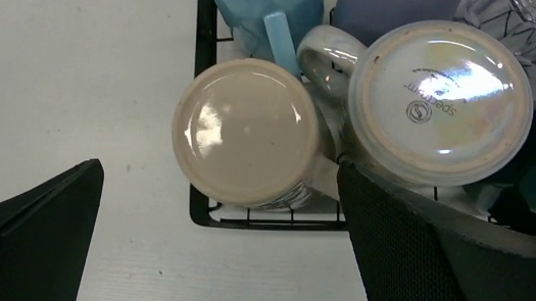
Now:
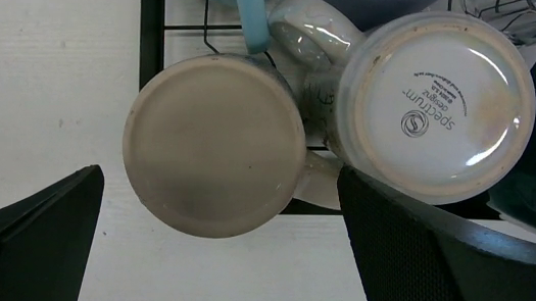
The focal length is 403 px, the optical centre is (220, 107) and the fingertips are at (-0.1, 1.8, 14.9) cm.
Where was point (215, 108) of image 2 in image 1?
[243, 96]
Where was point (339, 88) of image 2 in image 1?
[349, 88]
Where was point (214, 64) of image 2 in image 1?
[242, 63]
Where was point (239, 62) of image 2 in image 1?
[262, 61]
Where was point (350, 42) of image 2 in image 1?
[358, 56]
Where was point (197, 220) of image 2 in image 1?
[230, 187]
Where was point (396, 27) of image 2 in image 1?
[392, 34]
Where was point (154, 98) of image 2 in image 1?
[197, 92]
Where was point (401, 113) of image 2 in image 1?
[405, 103]
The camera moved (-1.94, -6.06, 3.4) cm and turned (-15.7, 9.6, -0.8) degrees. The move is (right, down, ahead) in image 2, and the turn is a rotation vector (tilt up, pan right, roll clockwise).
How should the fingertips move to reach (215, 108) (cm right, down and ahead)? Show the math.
In image 1: (243, 96)
Lens distortion: small
Corrected for the turn = (243, 96) rotated by (15.7, -9.6, 0.8) degrees = (175, -19)
Disparity in y = -19 - 108 = -127 px
Pixels from centre = -19 - 107 = -126 px
Depth = (focal length × move down - pixels from centre × move ahead) / disparity = (403 × (-6.06) - (-126) × 3.4) / (-127) = (-2442.18 - (-428.4)) / (-127) = -2013.78 / (-127) = 15.9 cm
Right of the camera = (x - centre x) × depth / focal length = (215 - 220) × 15.9 / 403 = -0.2 cm
Down from the camera = (y - centre y) × depth / focal length = (108 - 107) × 15.9 / 403 = 0.0 cm
Offset = (right, down, depth) - fingertips = (-0.2, 0.0, 15.9) - (-0.1, 1.8, 14.9) = (-0.1, -1.8, 1.0) cm
If I closed now, would that point be between the fingertips? no
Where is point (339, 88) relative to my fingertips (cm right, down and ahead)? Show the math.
In image 1: (349, 88)
Lens distortion: small
Corrected for the turn = (349, 88) rotated by (15.7, -9.6, 0.8) degrees = (283, -23)
Disparity in y = -23 - 88 = -111 px
Pixels from centre = -23 - 107 = -130 px
Depth = (focal length × move down - pixels from centre × move ahead) / disparity = (403 × (-6.06) - (-130) × 3.4) / (-111) = (-2442.18 - (-442)) / (-111) = -2000.18 / (-111) = 18.0 cm
Right of the camera = (x - centre x) × depth / focal length = (339 - 220) × 18.0 / 403 = 5.3 cm
Down from the camera = (y - centre y) × depth / focal length = (88 - 107) × 18.0 / 403 = -0.8 cm
Offset = (right, down, depth) - fingertips = (5.3, -0.8, 18.0) - (-0.1, 1.8, 14.9) = (5.4, -2.6, 3.1) cm
If I closed now, would that point be between the fingertips? no
